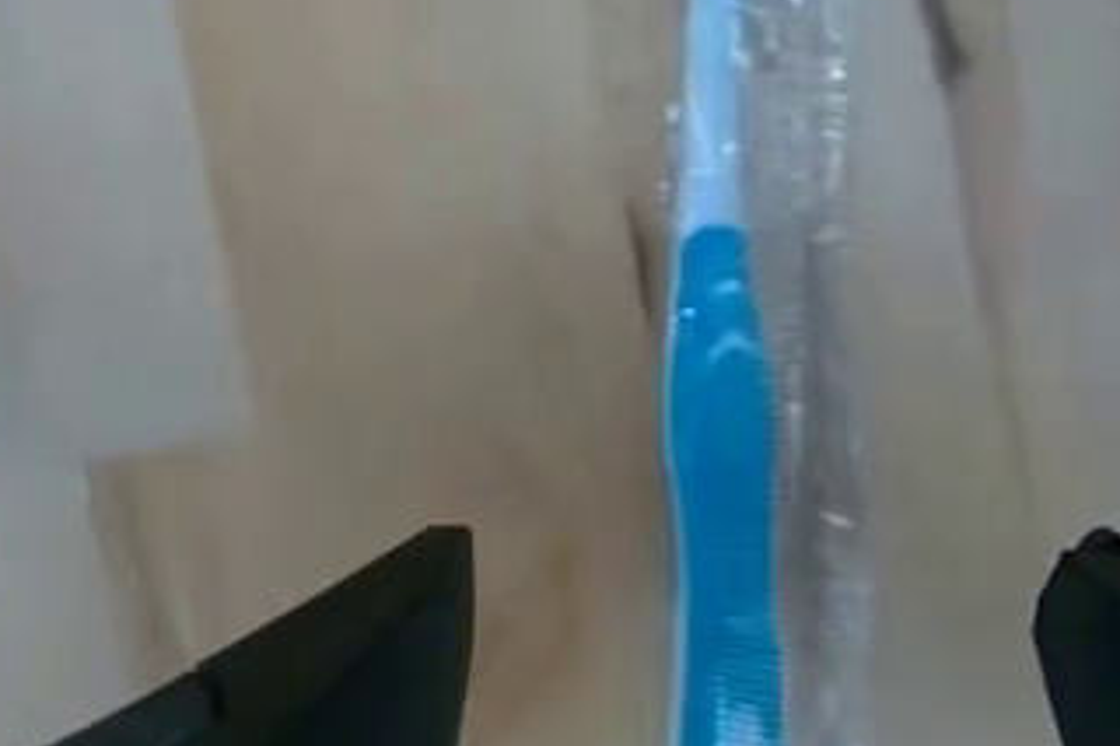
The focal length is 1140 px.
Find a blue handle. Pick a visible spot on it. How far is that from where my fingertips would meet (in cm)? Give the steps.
Where the fingertips would meet: at (761, 578), depth ≈ 10.9 cm
Blue handle: at (715, 355), depth ≈ 11.6 cm
Forward = object depth − fingertip depth = 11.6 − 10.9 = 0.7 cm
Right of the fingertips ≈ -0.4 cm
Down from the fingertips ≈ -2.1 cm
Total distance = √(forward² + right² + down²) = √(0.7² + (-0.4)² + (-2.1)²) = 2.2 cm
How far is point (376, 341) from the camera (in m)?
0.123
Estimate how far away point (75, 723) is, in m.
0.126
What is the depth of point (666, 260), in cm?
12.2
